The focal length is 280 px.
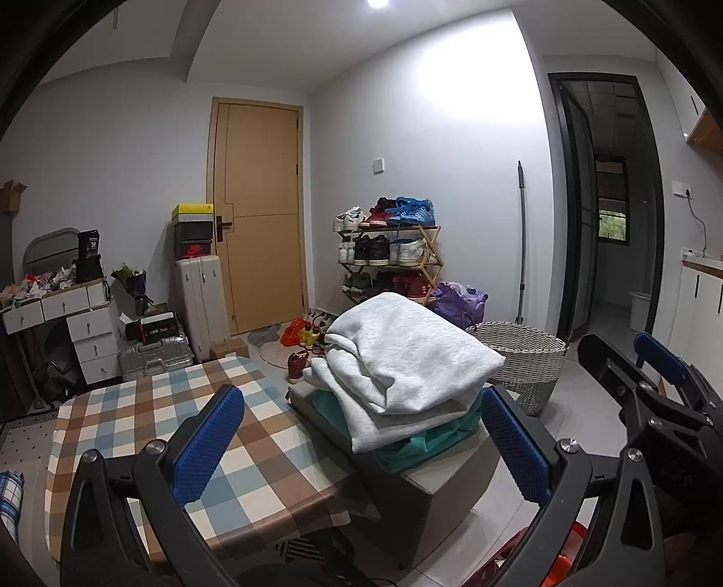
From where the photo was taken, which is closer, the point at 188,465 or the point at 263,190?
the point at 188,465

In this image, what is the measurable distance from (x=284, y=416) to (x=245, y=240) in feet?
5.888

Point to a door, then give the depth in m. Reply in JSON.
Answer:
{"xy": [258, 212], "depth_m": 2.054}

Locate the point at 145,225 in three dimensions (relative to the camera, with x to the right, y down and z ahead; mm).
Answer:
(-1546, -583, 1505)

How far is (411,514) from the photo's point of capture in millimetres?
362

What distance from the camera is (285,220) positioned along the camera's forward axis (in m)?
2.222

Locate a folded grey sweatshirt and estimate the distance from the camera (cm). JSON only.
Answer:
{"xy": [407, 356], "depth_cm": 42.7}

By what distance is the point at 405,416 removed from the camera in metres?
0.369

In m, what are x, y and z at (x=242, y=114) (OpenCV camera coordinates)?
(-0.978, -1.588, 1.748)

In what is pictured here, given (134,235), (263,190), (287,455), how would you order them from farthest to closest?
(263,190)
(134,235)
(287,455)

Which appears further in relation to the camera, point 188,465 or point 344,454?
point 344,454

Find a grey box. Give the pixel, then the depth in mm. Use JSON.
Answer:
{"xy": [457, 492], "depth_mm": 392}

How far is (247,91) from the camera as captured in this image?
5.620 feet

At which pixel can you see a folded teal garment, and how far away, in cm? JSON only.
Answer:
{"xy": [429, 442], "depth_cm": 38.0}

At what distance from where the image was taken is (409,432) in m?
0.358

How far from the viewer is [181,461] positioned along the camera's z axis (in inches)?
2.49

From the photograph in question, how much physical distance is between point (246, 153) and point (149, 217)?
918 millimetres

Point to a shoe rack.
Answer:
(389, 253)

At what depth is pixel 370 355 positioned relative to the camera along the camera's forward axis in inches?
17.52

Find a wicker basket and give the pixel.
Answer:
[520,356]

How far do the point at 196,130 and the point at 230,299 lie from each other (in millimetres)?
1417

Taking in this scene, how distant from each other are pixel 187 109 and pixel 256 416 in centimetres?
228.4

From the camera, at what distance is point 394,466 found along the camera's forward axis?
1.210 feet
